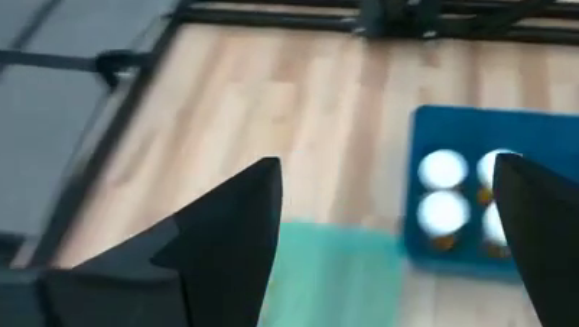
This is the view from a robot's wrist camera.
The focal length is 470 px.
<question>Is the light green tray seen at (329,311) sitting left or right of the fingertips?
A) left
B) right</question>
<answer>A</answer>
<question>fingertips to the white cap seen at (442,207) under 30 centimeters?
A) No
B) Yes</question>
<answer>A</answer>
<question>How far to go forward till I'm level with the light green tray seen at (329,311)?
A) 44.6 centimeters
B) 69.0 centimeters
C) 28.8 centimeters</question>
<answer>C</answer>
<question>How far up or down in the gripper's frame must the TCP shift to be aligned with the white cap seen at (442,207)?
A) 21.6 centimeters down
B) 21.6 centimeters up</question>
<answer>A</answer>
